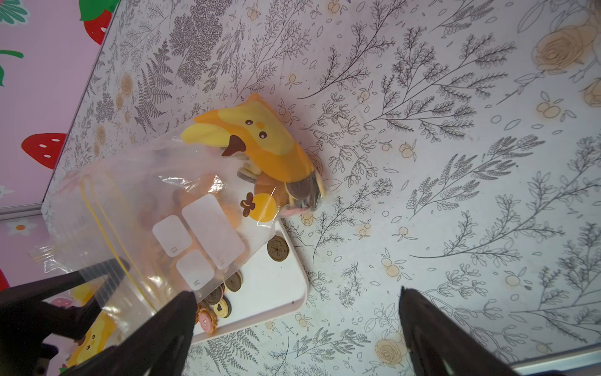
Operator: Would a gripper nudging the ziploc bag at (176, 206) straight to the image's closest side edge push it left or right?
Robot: left
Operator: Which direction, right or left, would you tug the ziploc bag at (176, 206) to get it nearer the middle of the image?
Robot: right
